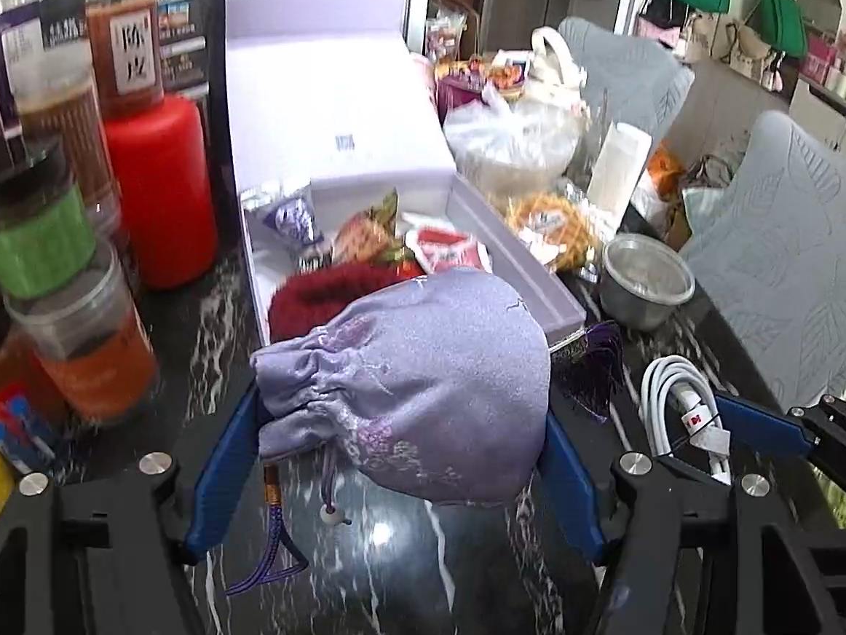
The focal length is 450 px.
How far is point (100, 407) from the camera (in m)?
0.237
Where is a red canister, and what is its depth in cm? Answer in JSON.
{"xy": [156, 146], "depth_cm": 28.9}
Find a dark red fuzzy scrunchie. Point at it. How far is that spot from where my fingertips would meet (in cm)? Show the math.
Where the fingertips would meet: at (389, 372), depth ≈ 13.1 cm
Dark red fuzzy scrunchie: at (309, 301), depth ≈ 30.3 cm
Forward = object depth - fingertip depth = 30.3 - 13.1 = 17.2 cm
Right of the fingertips ≈ -5.5 cm
Down from the fingertips ≈ -0.4 cm
Distance = √(forward² + right² + down²) = √(17.2² + (-5.5)² + (-0.4)²) = 18.1 cm
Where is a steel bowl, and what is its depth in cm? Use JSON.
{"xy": [649, 277], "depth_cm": 39.8}
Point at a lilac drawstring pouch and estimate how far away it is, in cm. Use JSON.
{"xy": [427, 379], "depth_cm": 8.7}
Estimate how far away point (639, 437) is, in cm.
28.0
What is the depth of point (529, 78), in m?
0.591
